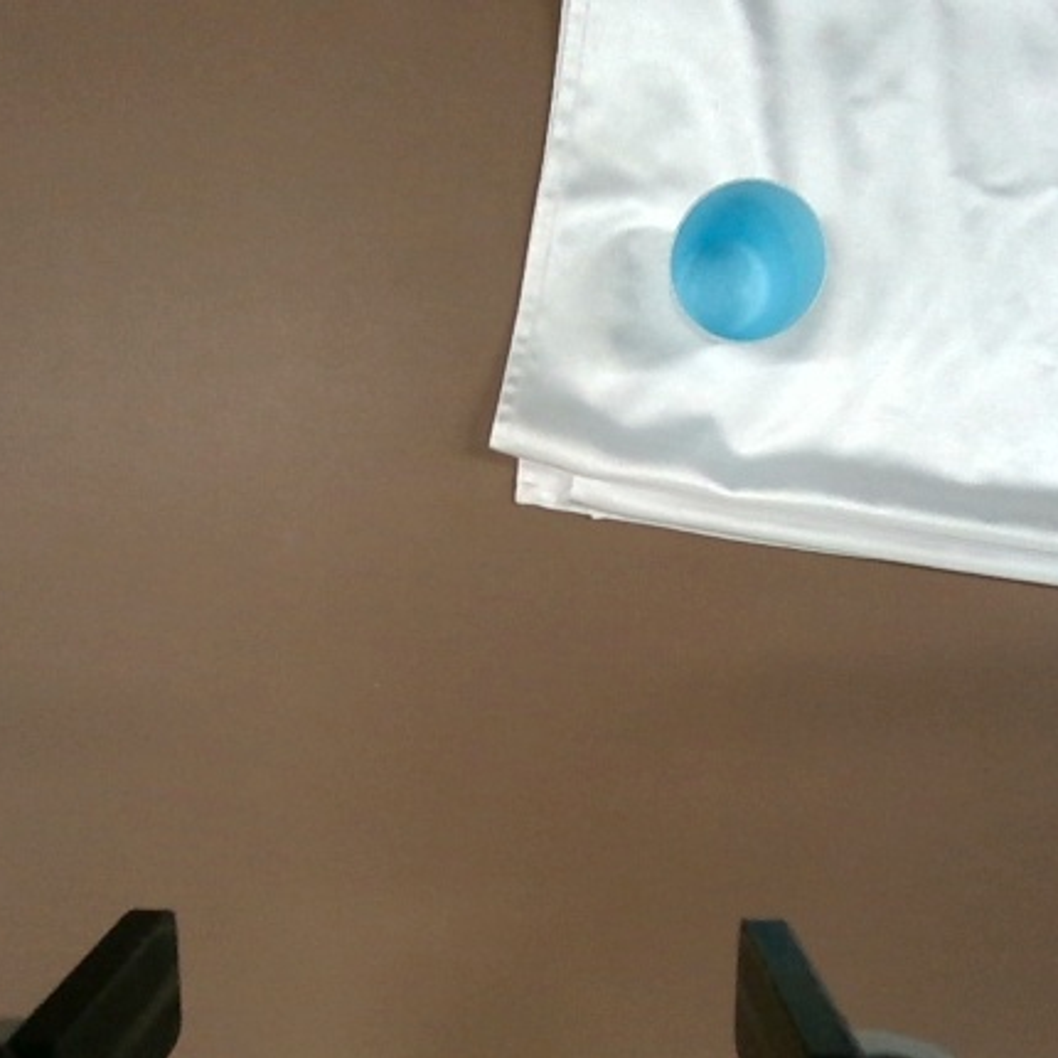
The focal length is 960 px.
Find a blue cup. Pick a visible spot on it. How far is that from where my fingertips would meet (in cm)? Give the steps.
Where the fingertips would meet: at (459, 961), depth ~ 16.4 cm
Blue cup: at (749, 259), depth ~ 49.9 cm
Forward = object depth - fingertip depth = 49.9 - 16.4 = 33.5 cm
Right of the fingertips ~ 13.1 cm
Down from the fingertips ~ -24.2 cm
Straight-line distance = sqrt(forward**2 + right**2 + down**2) = sqrt(33.5**2 + 13.1**2 + (-24.2)**2) = 43.4 cm
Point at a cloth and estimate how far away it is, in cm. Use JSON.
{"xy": [1034, 382], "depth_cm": 53.2}
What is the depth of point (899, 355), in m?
0.533
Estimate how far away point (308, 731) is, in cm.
58.8
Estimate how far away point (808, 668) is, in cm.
56.6
